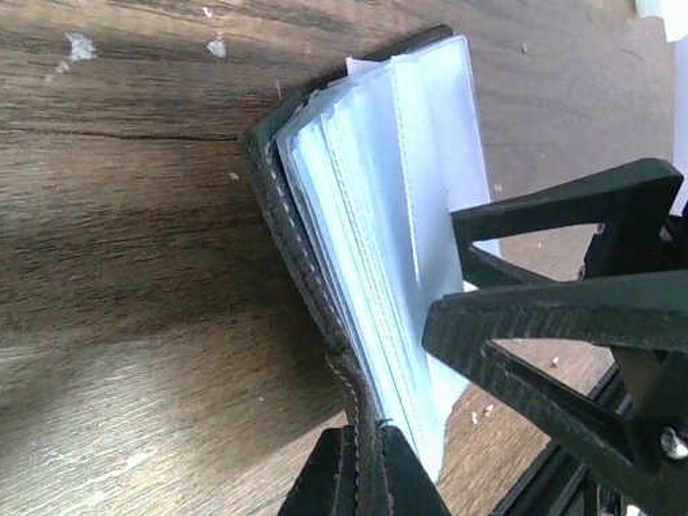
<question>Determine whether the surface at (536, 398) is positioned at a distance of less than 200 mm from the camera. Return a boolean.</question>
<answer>true</answer>
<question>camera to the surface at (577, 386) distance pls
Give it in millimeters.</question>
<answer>approximately 352 mm</answer>
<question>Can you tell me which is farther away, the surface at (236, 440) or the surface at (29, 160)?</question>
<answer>the surface at (236, 440)</answer>
